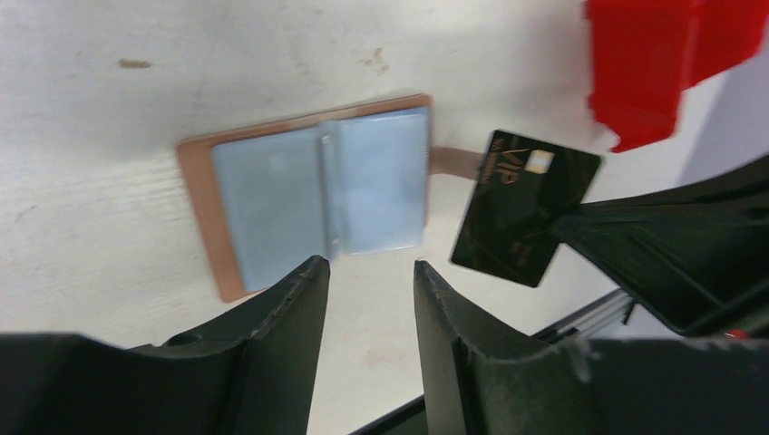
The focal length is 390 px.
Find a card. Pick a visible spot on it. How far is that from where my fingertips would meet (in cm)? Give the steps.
Where the fingertips would meet: at (368, 267), depth ≈ 14.9 cm
Card: at (526, 207), depth ≈ 20.1 cm
Forward = object depth − fingertip depth = 20.1 − 14.9 = 5.2 cm
Right of the fingertips ≈ 7.9 cm
Down from the fingertips ≈ -2.5 cm
Straight-line distance = √(forward² + right² + down²) = √(5.2² + 7.9² + (-2.5)²) = 9.8 cm
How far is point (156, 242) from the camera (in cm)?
20.6
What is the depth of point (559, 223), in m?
0.196
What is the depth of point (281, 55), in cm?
20.1
